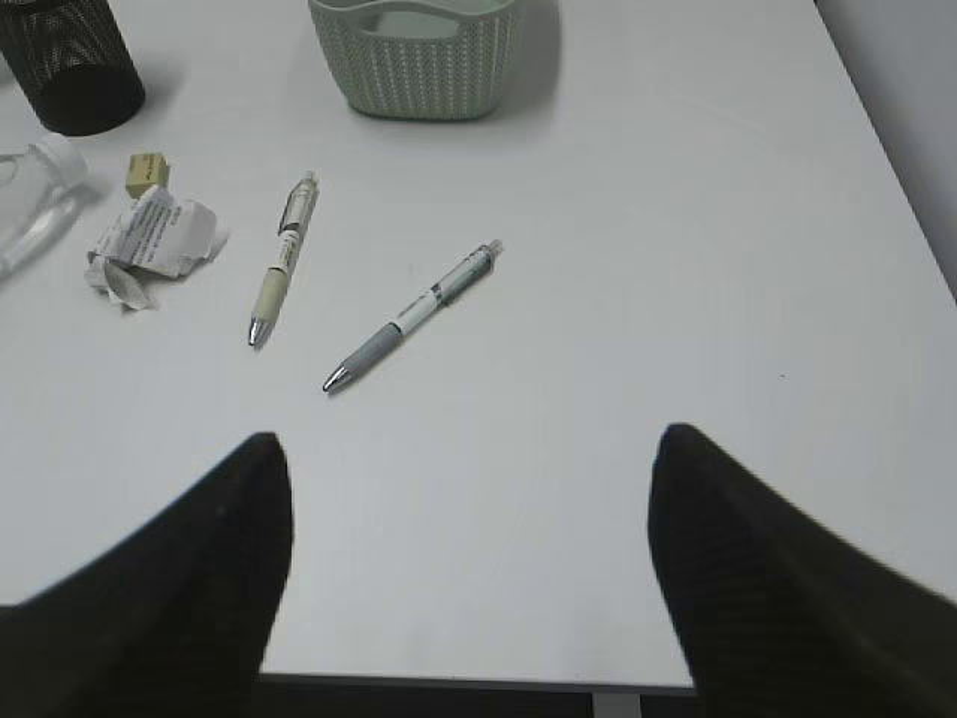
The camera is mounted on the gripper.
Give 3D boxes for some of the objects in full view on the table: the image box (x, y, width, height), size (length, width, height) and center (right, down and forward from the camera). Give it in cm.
- crumpled white paper: [85, 185, 144, 125], [7.8, 3.5, 4.2], [-18.8, -6.7, 43.1] cm

